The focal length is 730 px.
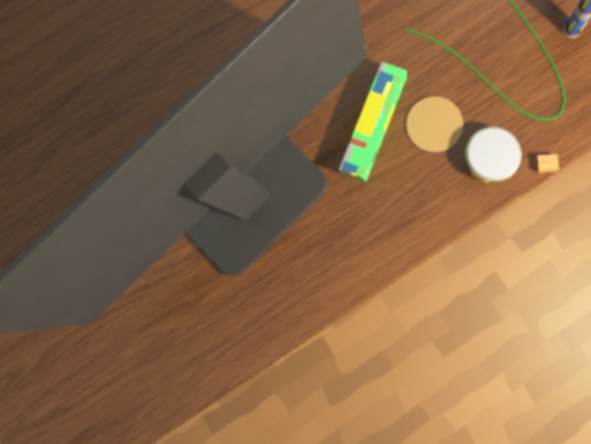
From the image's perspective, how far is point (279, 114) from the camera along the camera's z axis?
96.4cm

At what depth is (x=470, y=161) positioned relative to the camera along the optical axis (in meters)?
1.09

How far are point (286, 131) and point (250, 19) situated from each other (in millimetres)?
264

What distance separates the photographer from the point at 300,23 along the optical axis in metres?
0.78

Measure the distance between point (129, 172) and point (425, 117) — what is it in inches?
21.45

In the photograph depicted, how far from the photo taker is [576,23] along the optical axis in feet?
3.48

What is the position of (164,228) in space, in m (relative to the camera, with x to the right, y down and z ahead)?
(-0.169, 0.007, 0.982)

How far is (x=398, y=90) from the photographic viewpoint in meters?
1.12

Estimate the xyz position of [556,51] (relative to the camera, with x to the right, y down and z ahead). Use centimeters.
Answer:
(41.8, -27.3, 112.3)

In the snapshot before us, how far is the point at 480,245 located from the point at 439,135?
0.67 metres

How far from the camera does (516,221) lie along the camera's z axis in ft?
5.66

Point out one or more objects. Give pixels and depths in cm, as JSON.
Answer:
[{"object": "box", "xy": [372, 121], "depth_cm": 111.9}, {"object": "can", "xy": [492, 154], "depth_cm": 108.9}]

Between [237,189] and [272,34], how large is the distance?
0.29 m

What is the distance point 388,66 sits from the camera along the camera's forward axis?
1.12m

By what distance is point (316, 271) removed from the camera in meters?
1.15
